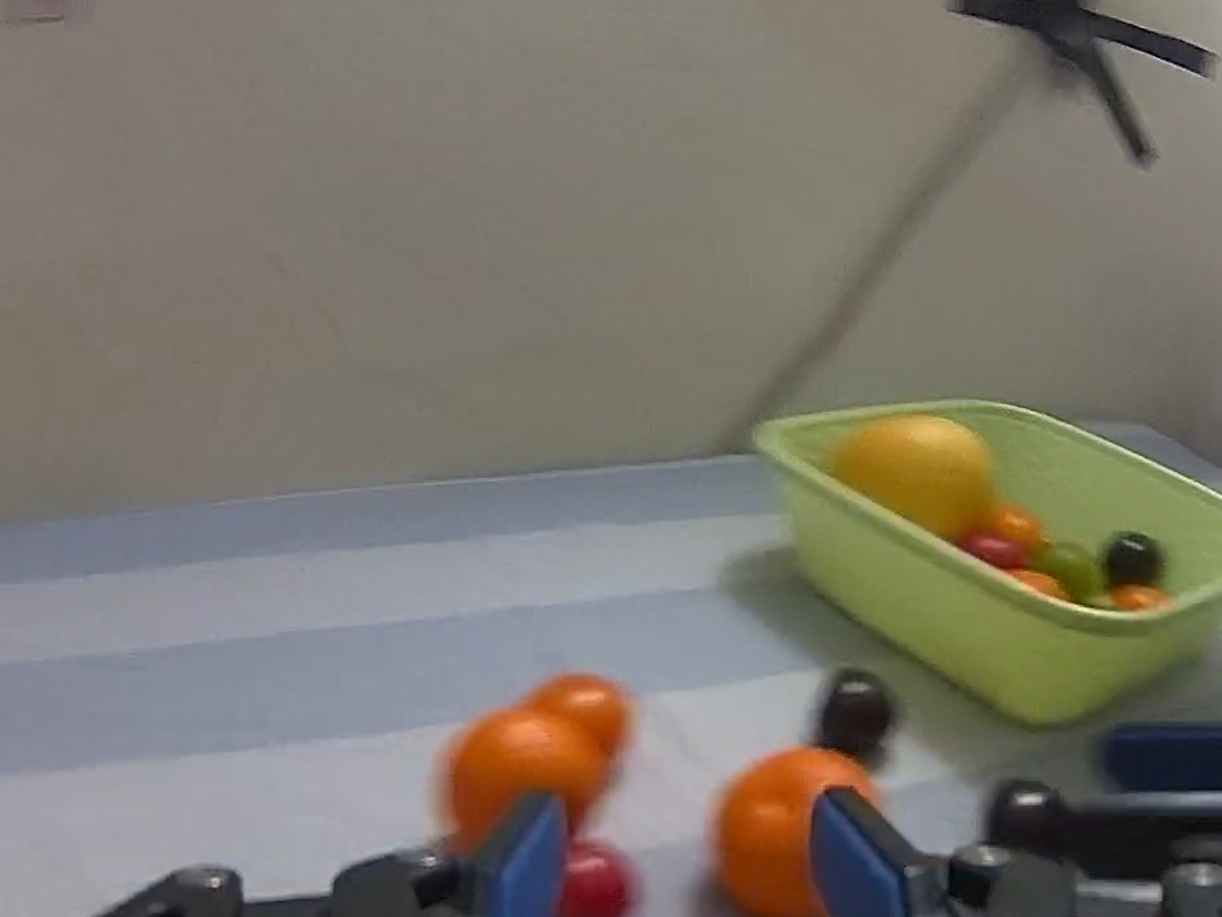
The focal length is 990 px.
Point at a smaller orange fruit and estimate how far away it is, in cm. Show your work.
Pixel: (610, 709)
Edges: (547, 680), (628, 731)
Size in the image = sqrt((628 - 547)^2 + (731 - 680)^2) = 96 px
Actual size: about 2.5 cm
Depth = focal length * actual size / size in the image = 990 * 2.5 / 96 = 25.8 cm
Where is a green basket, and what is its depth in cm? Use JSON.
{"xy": [1046, 661], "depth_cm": 29.1}
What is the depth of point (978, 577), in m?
0.284
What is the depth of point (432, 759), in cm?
26.3
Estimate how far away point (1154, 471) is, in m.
0.405
